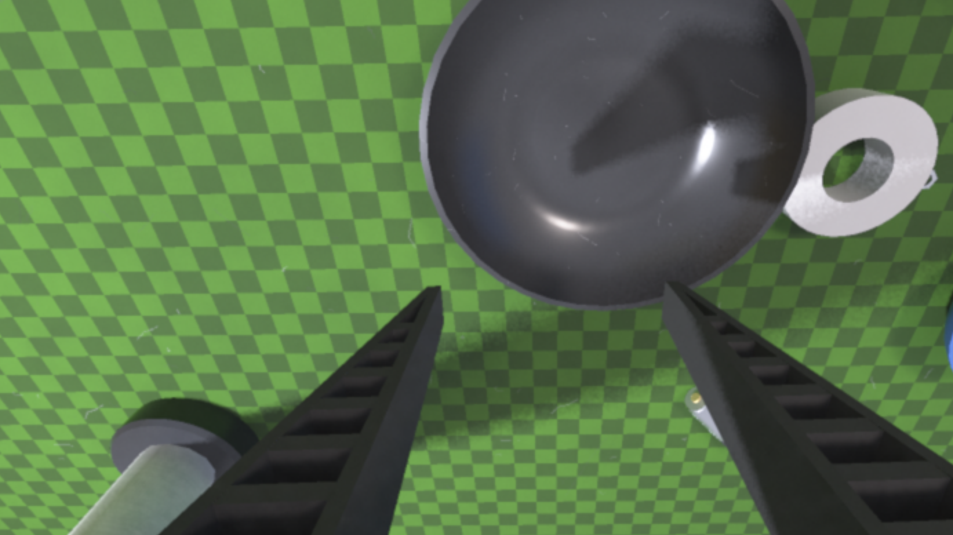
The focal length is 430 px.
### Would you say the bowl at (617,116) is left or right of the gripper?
right

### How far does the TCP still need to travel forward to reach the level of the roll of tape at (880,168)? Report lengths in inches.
2.8

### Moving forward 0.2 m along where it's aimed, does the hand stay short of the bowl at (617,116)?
No

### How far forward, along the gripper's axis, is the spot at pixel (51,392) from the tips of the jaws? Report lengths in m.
0.121

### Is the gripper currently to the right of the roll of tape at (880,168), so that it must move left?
No

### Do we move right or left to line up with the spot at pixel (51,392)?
left

